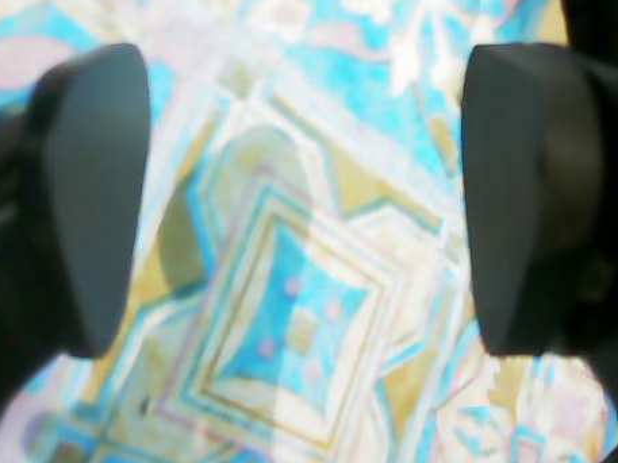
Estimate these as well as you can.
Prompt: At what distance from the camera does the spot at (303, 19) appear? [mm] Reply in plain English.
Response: The spot at (303, 19) sits 156 millimeters from the camera.

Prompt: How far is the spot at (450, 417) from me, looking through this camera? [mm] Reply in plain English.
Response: Seen from the camera, the spot at (450, 417) lies at a depth of 190 millimeters.

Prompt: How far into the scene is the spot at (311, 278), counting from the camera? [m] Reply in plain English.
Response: The depth of the spot at (311, 278) is 0.162 meters.

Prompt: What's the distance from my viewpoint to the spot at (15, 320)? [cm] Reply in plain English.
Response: From where the picture was taken, the spot at (15, 320) is about 8.6 centimeters away.

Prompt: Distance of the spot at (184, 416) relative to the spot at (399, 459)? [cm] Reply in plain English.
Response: The vector from the spot at (399, 459) to the spot at (184, 416) has a length of 6.0 centimeters.

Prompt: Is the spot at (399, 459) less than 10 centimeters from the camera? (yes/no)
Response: No

